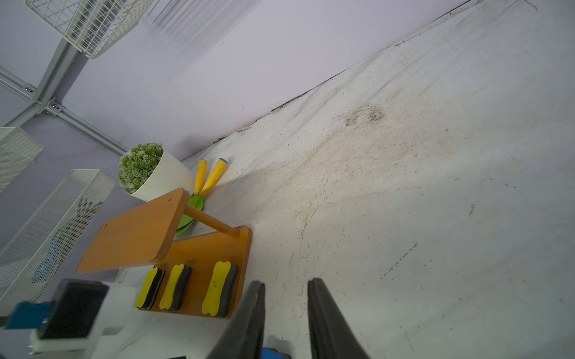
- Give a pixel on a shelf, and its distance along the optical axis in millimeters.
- [134, 229], 314mm
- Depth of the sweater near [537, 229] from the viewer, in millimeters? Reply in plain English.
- I'd need a view that shows the sweater, and this one doesn't.
